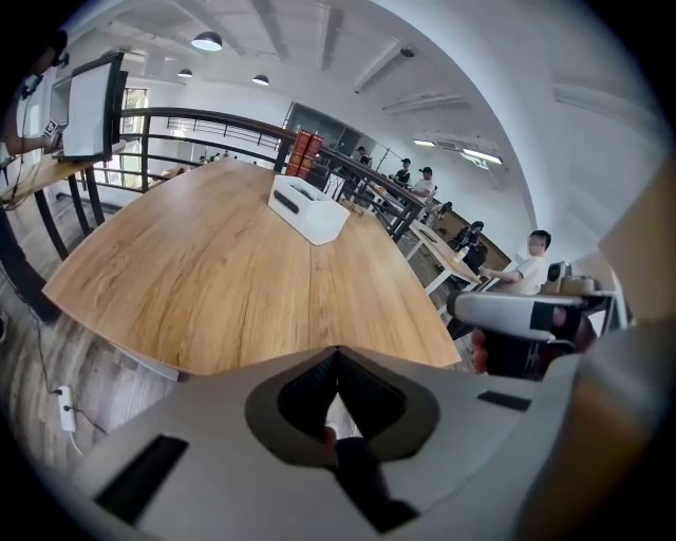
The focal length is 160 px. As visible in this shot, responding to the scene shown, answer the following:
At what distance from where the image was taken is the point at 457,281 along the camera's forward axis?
10.551ft

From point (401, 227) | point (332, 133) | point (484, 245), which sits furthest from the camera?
point (332, 133)

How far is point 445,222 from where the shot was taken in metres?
4.117

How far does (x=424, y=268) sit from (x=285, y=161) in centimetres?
305.6

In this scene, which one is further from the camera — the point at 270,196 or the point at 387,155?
the point at 387,155

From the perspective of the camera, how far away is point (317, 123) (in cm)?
434.4

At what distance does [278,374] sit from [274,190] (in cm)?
52.0

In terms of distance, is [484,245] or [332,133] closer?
[484,245]

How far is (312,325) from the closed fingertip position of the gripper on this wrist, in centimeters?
17.5

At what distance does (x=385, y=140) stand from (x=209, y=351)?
6.747 m

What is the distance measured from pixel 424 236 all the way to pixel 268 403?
1.896 m

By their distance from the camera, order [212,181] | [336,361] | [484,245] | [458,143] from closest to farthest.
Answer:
[336,361] → [212,181] → [484,245] → [458,143]

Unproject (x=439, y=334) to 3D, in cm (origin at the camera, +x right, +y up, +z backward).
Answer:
(31.2, -19.8, -42.2)

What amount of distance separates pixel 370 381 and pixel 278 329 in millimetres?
206

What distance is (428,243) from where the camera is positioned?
152.8 cm

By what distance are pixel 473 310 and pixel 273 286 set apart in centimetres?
29.5

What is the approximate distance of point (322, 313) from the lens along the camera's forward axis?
0.299 m

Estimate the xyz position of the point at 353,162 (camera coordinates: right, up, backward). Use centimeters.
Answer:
(11.4, 81.1, -106.0)

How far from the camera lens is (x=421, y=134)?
161.65 inches

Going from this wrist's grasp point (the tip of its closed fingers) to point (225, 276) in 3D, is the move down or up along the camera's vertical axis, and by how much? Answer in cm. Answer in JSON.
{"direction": "up", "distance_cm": 4.2}

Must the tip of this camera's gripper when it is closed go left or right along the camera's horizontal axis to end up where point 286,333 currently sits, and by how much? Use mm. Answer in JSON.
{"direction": "left", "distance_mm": 90}

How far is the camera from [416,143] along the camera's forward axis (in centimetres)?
436.1

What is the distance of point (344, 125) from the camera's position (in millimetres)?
4409

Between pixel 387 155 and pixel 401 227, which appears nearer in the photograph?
pixel 401 227

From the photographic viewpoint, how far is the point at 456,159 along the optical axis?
378.1 centimetres

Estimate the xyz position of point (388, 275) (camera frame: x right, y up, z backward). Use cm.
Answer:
(17.0, -1.7, -52.5)

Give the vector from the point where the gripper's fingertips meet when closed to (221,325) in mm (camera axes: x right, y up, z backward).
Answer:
(-179, -28, -86)
